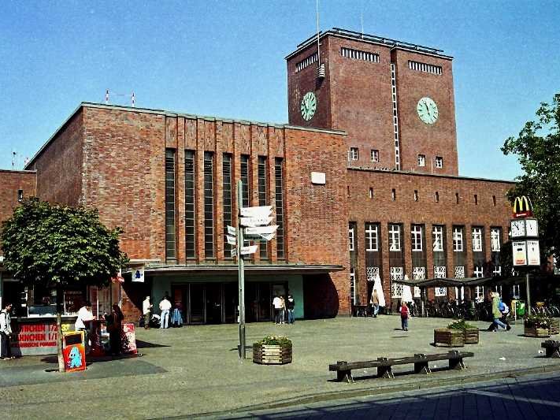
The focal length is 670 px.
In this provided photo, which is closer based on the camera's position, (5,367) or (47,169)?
(5,367)

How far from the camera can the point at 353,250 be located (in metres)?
44.4

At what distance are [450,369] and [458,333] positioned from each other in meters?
5.96

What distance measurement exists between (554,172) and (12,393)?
111 ft

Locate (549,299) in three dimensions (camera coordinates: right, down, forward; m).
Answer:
(16.16, 5.39, 39.71)

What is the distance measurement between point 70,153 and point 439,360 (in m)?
25.2

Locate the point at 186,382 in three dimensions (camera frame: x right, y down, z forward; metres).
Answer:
(-2.09, 3.84, 14.83)

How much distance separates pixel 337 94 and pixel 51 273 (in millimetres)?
42374

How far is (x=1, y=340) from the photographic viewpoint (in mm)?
20545

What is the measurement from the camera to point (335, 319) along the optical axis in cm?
3753

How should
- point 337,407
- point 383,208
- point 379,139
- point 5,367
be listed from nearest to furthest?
point 337,407, point 5,367, point 383,208, point 379,139

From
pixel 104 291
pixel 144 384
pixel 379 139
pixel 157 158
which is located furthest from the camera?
pixel 379 139

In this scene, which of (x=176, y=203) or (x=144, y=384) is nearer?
(x=144, y=384)

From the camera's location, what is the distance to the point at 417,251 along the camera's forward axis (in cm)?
4726

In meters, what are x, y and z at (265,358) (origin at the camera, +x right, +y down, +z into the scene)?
(-0.39, 3.92, 17.52)

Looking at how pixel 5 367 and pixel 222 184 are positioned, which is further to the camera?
pixel 222 184

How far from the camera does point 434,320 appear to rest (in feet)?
120

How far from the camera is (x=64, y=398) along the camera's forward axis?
1307cm

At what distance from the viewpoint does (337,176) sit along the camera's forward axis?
40.0 m

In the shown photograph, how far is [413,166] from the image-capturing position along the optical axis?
6029 centimetres

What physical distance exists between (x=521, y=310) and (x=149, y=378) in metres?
25.7

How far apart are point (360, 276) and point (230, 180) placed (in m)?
12.5

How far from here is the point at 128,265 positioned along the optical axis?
24195 millimetres
